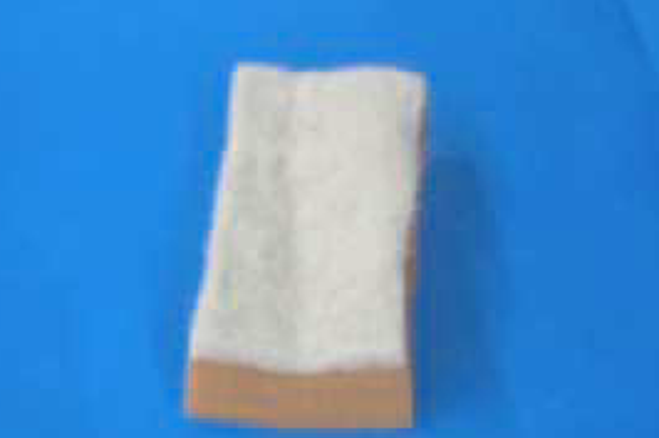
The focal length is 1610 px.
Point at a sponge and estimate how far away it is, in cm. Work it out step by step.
Pixel: (305, 241)
Endpoints: (210, 241), (415, 252)
Span in pixels = √((415 − 210)² + (252 − 241)²) = 205 px
Physical span ≈ 5.3 cm
Distance from the camera = focal length × physical span ÷ span in pixels = 1610 × 5.3 ÷ 205 = 41.6 cm
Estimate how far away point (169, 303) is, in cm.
44.5
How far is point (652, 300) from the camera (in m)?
0.432
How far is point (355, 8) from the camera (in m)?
0.510
